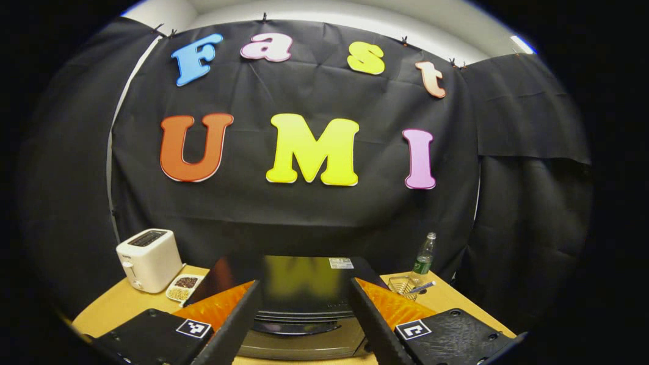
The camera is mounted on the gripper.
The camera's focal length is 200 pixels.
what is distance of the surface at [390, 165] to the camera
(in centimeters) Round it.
Approximately 69cm.
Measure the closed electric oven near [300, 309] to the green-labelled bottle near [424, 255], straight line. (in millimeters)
About 443mm.
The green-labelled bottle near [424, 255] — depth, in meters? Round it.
Depth: 0.48m.
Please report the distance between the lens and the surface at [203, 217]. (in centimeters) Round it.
Maybe 55cm.
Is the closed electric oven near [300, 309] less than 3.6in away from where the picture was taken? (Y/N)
N.
